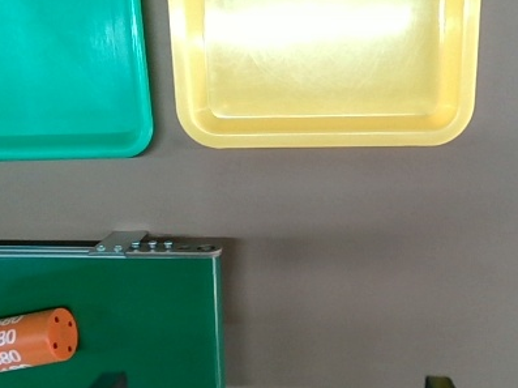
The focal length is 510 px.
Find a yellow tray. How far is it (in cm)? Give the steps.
Pixel: (325, 32)
Endpoints: (170, 18), (479, 18)
Apparent size = 479 − 170 = 309 px
Real size ≈ 26.6 cm
Distance from the camera = focal length × real size ÷ apparent size = 510 × 26.6 ÷ 309 = 43.9 cm
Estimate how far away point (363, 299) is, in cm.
51.6
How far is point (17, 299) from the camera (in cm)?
45.1
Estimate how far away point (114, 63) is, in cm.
46.4
